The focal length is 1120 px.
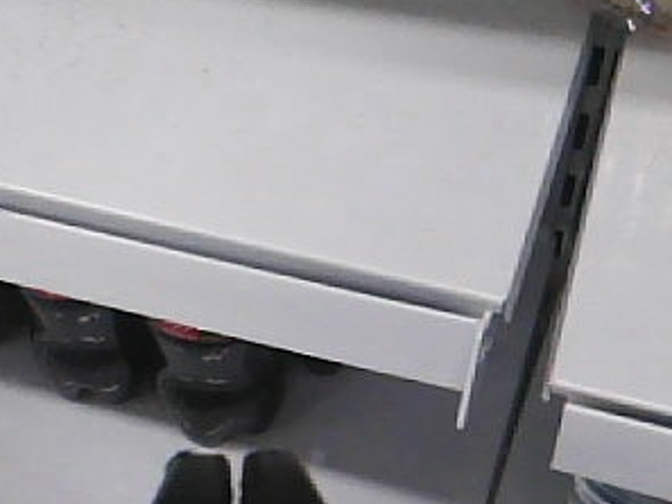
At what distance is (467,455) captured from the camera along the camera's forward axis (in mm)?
662

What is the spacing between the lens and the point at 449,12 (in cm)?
45.3

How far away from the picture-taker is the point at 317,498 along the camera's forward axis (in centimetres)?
10.2

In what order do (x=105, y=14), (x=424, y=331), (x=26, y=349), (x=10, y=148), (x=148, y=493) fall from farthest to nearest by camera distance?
1. (x=26, y=349)
2. (x=148, y=493)
3. (x=105, y=14)
4. (x=10, y=148)
5. (x=424, y=331)

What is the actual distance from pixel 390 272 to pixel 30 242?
0.405ft

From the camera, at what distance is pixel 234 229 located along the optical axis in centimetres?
36.2

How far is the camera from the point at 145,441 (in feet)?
2.20

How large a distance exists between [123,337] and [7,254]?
28.4 cm

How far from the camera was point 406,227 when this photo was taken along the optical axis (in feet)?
1.19

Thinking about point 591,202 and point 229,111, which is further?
point 229,111

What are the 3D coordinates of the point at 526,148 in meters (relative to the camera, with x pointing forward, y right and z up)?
(0.393, 0.065, 0.036)

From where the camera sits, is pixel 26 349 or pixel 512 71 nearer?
pixel 512 71

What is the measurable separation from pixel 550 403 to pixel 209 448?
1.211 feet

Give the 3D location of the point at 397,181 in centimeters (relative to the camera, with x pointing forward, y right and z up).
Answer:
(37.8, 2.0, 2.3)

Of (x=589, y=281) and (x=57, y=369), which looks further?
(x=57, y=369)

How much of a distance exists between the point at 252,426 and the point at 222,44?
292 mm

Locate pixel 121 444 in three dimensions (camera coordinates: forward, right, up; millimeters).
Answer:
(670, -130, -117)

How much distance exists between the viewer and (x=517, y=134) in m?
0.40

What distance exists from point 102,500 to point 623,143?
1.275 feet

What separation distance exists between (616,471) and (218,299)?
131 millimetres

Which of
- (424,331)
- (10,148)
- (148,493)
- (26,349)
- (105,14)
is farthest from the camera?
(26,349)

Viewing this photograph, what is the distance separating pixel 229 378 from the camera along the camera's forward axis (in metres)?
0.63

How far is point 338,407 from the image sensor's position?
688 millimetres
